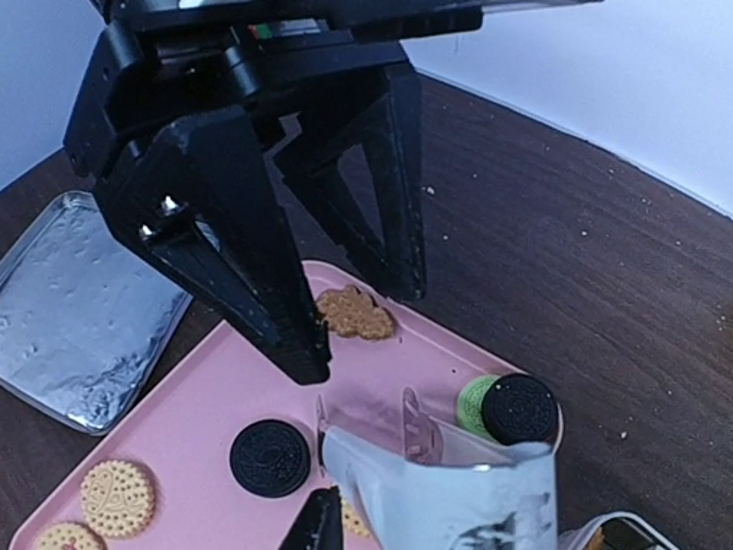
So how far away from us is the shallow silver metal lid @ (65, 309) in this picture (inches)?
12.9 inches
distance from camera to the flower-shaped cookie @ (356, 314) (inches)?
12.7 inches
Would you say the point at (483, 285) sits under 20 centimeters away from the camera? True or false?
False
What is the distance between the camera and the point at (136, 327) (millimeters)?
322 millimeters
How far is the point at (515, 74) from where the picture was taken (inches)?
19.8 inches
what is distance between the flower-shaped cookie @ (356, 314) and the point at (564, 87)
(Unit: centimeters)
35.2 centimeters
